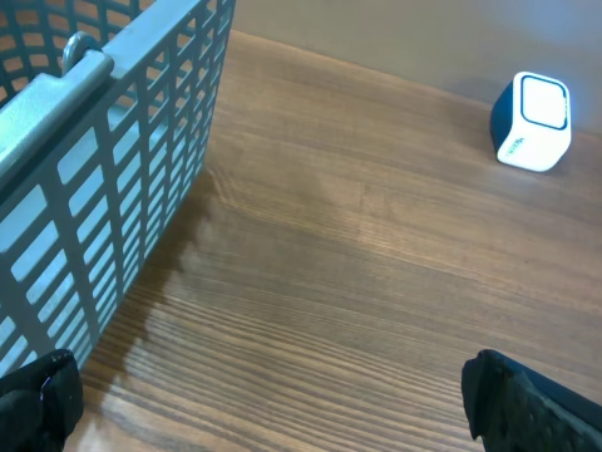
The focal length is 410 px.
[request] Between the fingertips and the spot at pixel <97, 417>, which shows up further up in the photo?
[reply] the fingertips
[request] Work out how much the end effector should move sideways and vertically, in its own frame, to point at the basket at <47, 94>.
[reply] left: 7.8 centimetres, up: 5.2 centimetres
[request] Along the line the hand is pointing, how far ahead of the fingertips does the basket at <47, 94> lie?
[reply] 7.3 centimetres
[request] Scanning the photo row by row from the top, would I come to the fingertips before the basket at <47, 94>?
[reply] no
